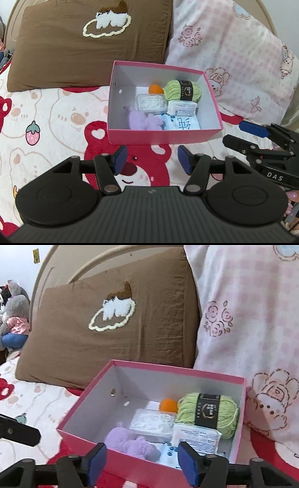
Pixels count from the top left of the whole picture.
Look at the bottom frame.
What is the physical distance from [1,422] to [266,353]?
1.260 feet

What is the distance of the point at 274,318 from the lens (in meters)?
0.307

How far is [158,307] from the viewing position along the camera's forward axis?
0.433 metres

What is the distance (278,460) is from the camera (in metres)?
0.307

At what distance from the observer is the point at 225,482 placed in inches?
2.62

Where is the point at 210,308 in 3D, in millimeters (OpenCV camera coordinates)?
(115, -113, 382)

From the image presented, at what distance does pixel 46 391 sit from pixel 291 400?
2.037 feet

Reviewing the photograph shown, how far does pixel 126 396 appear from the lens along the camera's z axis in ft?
1.661

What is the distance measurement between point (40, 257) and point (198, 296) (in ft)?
2.948

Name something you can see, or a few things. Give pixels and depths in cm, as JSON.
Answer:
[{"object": "brown pillow", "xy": [113, 328], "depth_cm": 48.6}, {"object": "white packet", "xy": [195, 436], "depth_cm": 34.0}, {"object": "orange ball", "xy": [168, 406], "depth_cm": 42.3}, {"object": "green yarn skein", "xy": [210, 414], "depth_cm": 35.1}, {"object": "plush toy", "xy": [12, 317], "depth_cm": 102.2}, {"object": "pink patterned pillow", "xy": [283, 344], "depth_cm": 30.8}]

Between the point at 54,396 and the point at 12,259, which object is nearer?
the point at 54,396

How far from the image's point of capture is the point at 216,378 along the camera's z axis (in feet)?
1.226

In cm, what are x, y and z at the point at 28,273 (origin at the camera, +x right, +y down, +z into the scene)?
(-68.2, -57.1, 100.4)

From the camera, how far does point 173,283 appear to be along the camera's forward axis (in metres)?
0.424

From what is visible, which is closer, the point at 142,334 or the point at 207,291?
the point at 207,291

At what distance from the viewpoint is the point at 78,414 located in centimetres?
36.7

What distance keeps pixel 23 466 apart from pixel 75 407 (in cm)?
30.1

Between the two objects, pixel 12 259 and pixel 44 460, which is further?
pixel 12 259
